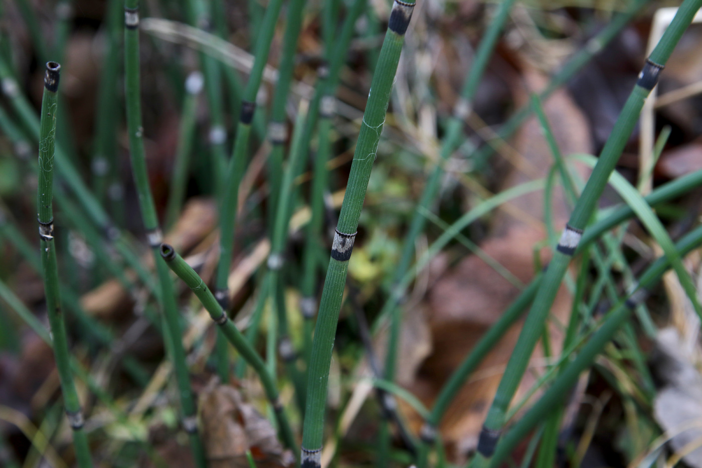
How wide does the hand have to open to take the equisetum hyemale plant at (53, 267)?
5 millimetres, roughly.

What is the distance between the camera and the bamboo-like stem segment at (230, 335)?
Roughly 246 millimetres.

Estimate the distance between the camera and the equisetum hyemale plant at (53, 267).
About 251 millimetres from the camera.

